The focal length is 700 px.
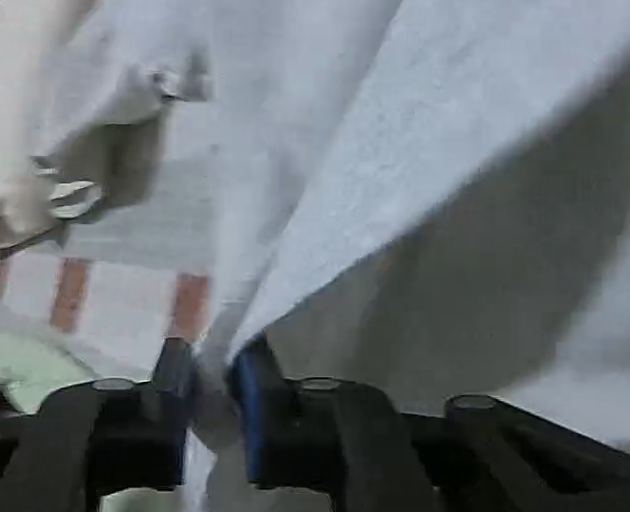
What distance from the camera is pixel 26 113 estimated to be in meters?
0.491

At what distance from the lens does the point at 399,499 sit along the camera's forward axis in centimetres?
7.1

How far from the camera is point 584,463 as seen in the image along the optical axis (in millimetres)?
81

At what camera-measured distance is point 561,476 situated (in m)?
0.083

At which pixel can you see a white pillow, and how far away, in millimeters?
(34, 65), 500 millimeters

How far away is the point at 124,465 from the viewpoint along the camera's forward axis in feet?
0.299

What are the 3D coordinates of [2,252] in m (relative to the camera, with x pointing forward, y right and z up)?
(0.541, -0.253, 0.000)

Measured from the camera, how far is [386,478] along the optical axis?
0.249 ft

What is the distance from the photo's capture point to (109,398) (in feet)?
0.308

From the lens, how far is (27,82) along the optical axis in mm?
496

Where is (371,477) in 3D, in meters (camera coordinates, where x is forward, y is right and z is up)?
(0.076, 0.007, -0.024)
